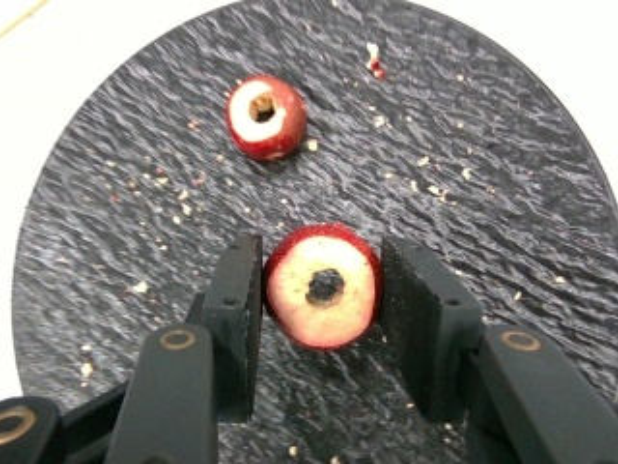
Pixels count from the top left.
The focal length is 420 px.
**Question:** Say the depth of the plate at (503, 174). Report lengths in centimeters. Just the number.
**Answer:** 14.3

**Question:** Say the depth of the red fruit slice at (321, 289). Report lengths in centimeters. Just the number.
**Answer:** 10.6

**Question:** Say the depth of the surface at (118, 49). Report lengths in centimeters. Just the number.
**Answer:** 19.2

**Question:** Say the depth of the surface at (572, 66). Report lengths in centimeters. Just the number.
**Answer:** 16.2

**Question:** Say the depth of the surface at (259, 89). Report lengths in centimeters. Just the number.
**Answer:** 14.6

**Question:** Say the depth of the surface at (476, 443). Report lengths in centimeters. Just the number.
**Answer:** 6.8

